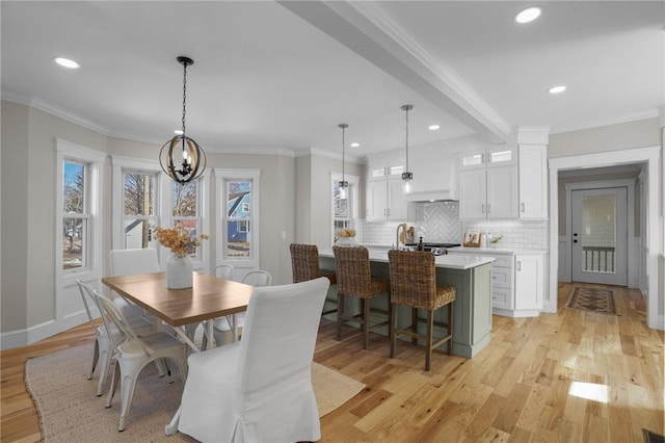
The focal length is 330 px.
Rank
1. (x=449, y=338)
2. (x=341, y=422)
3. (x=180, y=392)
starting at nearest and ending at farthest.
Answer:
(x=341, y=422), (x=180, y=392), (x=449, y=338)

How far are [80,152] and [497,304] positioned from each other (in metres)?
5.96

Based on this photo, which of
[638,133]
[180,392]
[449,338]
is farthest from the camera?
[638,133]

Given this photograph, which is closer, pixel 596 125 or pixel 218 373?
pixel 218 373

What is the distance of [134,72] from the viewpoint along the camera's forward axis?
115 inches

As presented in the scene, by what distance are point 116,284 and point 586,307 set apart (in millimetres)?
6257

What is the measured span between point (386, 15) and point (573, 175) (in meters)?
6.95

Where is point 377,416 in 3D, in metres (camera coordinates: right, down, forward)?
(0.31, 1.33, 2.24)

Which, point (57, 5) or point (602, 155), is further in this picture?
point (602, 155)

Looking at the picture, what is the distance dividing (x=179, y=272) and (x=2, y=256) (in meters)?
2.20

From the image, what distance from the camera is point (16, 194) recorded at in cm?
347

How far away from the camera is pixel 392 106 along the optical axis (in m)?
3.81

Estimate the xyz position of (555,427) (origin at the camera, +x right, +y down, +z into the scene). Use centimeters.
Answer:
(144, 133, 212)

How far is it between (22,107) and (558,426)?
557cm

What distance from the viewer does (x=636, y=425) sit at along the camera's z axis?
2135 millimetres

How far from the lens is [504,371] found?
2.90m

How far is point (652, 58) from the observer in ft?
8.92

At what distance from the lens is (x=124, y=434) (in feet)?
6.69

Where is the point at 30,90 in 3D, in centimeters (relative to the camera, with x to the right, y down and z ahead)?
(-310, -134, 338)

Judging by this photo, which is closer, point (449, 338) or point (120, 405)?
point (120, 405)

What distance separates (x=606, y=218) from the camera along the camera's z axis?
688cm

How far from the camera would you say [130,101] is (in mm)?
3627

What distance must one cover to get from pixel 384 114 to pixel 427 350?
9.05 ft
